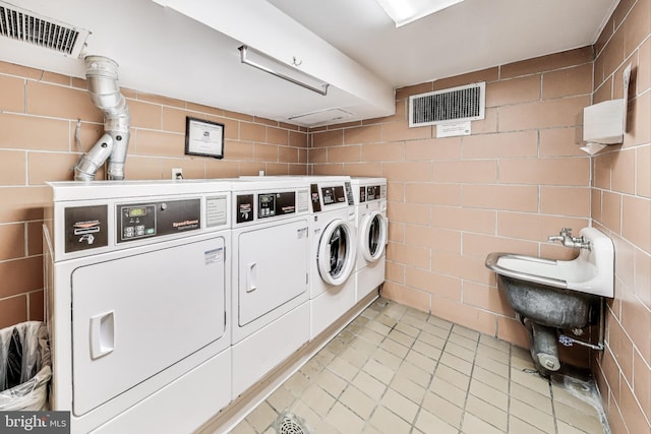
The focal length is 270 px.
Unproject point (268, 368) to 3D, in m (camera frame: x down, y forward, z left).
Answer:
(0.95, 1.69, 0.36)

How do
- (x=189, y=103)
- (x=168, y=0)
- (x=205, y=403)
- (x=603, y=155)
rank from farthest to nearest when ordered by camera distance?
(x=189, y=103), (x=603, y=155), (x=205, y=403), (x=168, y=0)

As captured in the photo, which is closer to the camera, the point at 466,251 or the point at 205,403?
the point at 205,403

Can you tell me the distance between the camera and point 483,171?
230cm

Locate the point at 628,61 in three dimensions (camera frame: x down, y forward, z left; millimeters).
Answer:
(-743, 1290, -1444)

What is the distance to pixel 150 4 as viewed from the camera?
1018 millimetres

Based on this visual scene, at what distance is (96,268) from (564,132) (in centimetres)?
286

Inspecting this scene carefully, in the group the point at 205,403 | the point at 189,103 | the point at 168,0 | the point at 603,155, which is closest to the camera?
the point at 168,0

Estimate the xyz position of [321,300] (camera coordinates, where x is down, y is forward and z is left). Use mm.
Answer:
(655, 2121, 28)

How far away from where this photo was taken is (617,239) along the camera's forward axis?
1.42 meters

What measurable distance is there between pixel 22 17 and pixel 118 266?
1068 millimetres

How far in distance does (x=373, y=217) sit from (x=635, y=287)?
171cm

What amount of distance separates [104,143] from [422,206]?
253cm

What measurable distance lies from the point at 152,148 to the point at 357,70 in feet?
5.50

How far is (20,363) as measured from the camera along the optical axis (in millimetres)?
1307

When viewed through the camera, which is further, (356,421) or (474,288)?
(474,288)

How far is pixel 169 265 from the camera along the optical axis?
1.21 m

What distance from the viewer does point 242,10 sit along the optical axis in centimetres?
128

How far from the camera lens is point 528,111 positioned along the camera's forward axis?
208 centimetres

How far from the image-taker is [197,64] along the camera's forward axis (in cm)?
154

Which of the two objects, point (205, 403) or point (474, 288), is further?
point (474, 288)

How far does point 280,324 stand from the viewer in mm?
1762

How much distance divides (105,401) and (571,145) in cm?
301
